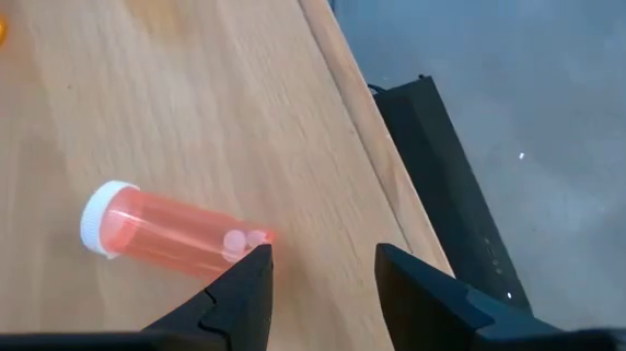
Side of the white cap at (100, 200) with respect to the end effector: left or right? left
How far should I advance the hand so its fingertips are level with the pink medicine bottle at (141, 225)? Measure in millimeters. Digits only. 26
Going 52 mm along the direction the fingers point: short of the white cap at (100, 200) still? no
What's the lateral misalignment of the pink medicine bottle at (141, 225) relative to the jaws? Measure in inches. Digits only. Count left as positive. 2.7
